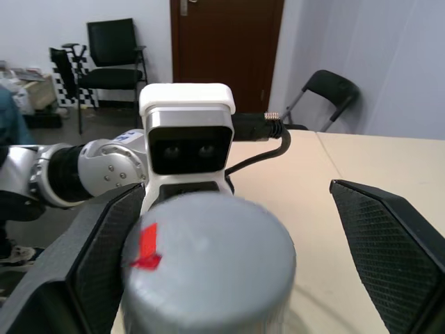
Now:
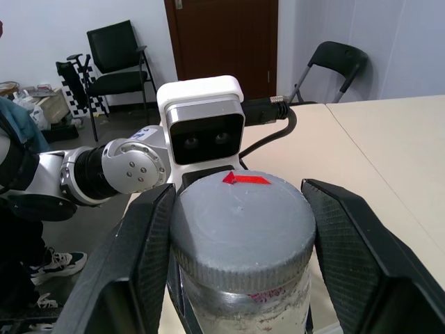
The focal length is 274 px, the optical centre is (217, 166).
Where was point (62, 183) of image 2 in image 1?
[32, 180]
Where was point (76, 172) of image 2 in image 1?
[50, 170]
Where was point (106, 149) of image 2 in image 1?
[85, 148]
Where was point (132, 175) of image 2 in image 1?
[110, 179]
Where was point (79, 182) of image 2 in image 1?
[52, 181]
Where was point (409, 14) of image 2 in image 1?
[402, 57]
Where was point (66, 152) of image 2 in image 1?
[41, 147]
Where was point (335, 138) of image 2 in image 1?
[321, 167]
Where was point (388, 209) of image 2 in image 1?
hidden
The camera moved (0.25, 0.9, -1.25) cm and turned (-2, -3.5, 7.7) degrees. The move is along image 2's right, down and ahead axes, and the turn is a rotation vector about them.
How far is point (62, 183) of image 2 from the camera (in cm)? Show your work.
Match in image 1: (32, 180)
Lens distortion: small
With the camera's turn undone = (32, 180) rotated by (2, 3.5, -7.7) degrees = (59, 193)
Shift in y = 193 − 183 = 10 px
Pixels from centre = 193 − 166 = 27 px
Depth = (focal length × move down − pixels from centre × move ahead) ÷ shift = (274 × 0.9 − 27 × (-1.25)) ÷ 10 = (246.6 − (-33.75)) ÷ 10 = 280.35 ÷ 10 = 28.0 cm
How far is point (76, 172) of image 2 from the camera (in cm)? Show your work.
Match in image 1: (50, 170)
Lens distortion: small
With the camera's turn undone = (50, 170) rotated by (2, 3.5, -7.7) degrees = (74, 181)
Shift in y = 181 − 172 = 9 px, too small to triangulate
Estimated depth ≈ 27.2 cm
